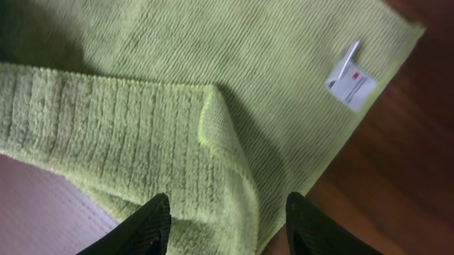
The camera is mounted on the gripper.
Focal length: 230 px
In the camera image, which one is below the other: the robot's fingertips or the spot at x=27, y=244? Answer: The spot at x=27, y=244
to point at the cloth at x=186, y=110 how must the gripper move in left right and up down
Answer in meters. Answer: Left: 0.023 m, up: 0.021 m
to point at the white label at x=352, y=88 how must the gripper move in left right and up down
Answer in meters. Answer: Right: 0.072 m, up: 0.037 m
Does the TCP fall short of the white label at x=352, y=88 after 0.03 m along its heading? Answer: Yes
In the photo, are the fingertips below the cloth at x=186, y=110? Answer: Yes
